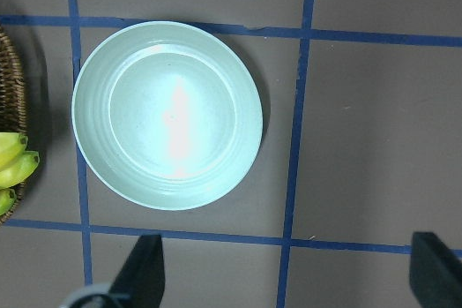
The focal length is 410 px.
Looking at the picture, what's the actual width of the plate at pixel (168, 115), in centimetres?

~19.6 centimetres

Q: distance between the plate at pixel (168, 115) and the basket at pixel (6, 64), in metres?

~0.172 metres

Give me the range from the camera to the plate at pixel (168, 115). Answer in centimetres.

~44.0 centimetres

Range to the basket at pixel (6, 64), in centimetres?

~42.2 centimetres

